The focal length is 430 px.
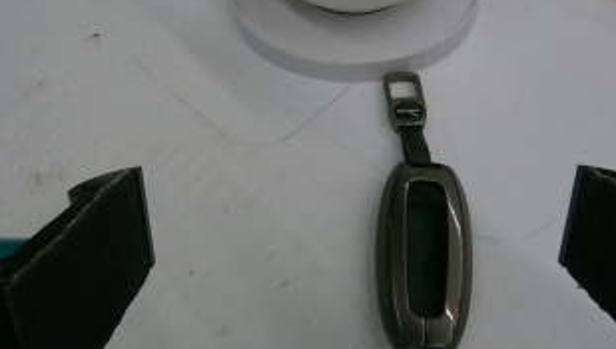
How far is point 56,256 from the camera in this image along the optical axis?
2.53 inches

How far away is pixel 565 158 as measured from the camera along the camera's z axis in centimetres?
22.2

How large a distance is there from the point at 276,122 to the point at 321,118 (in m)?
0.026

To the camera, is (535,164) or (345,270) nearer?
(345,270)

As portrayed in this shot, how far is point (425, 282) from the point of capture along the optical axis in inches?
7.06

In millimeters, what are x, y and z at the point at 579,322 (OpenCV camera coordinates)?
(113, 62, 181)

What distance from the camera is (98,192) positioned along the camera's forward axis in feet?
0.251

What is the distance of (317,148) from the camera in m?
0.235

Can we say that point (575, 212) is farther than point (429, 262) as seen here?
No

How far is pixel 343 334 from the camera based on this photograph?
0.606ft

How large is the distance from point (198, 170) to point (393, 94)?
11.8 cm

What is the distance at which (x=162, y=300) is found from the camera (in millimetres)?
197

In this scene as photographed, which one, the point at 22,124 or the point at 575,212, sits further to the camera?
the point at 22,124

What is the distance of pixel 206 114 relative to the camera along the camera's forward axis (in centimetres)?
25.2

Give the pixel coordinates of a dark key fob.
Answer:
(425, 264)

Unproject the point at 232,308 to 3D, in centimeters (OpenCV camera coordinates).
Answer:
(-3.4, 5.9, 19.3)

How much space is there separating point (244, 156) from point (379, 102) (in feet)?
0.273

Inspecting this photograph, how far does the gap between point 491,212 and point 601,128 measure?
0.274 ft
